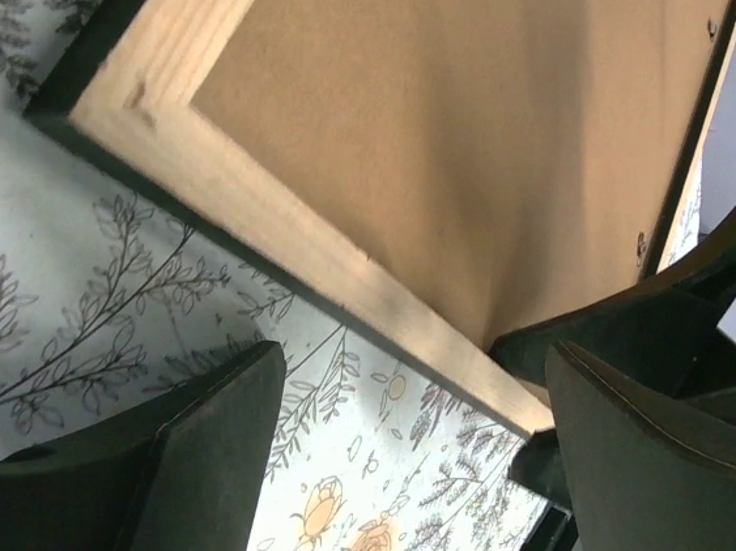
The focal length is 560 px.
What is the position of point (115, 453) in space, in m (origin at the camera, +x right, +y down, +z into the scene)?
(-0.032, 0.023, 0.075)

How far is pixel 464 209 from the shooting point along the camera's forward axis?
19.5 centimetres

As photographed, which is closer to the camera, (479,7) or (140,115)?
(140,115)

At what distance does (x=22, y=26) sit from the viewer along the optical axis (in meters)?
0.103

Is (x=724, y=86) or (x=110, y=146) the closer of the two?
(x=110, y=146)

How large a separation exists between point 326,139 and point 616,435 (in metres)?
0.098

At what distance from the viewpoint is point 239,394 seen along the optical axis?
0.116m

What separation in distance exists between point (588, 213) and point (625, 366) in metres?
0.093

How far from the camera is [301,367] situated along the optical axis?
6.47 inches

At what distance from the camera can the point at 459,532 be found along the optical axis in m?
0.251

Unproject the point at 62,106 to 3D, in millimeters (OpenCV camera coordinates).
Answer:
(-51, -29, 100)

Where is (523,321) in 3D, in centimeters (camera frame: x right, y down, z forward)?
(6.8, 2.0, 24.1)

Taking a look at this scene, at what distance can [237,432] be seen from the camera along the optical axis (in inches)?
4.50

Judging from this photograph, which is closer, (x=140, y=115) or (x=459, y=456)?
(x=140, y=115)

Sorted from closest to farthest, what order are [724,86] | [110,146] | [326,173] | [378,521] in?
[110,146]
[326,173]
[378,521]
[724,86]

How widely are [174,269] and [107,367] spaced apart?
0.025 metres

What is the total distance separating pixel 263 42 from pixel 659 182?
300 mm

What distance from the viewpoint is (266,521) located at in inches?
6.48

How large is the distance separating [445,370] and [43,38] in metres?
0.139

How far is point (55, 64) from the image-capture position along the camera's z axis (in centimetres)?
10.7

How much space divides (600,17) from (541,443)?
0.655 ft

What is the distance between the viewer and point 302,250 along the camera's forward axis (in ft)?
0.447

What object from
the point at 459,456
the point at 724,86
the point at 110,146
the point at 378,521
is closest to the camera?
the point at 110,146
